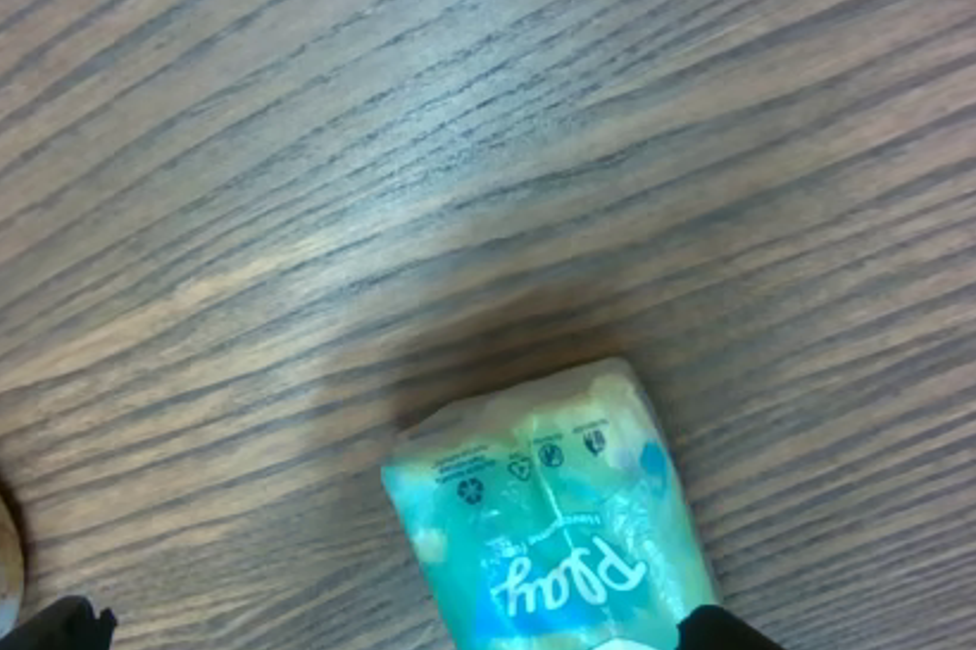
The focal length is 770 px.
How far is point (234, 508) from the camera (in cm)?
17.7
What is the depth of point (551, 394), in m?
0.144
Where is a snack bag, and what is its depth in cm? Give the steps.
Location: (532, 479)
Endpoints: (451, 629), (692, 526)
Size in the image = √((692 − 451)² + (629 − 526)²) = 262 px
Real size ≈ 4.8 cm
Distance from the camera = focal length × real size / size in the image = 770 × 4.8 / 262 = 14.1 cm
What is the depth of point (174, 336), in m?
0.172
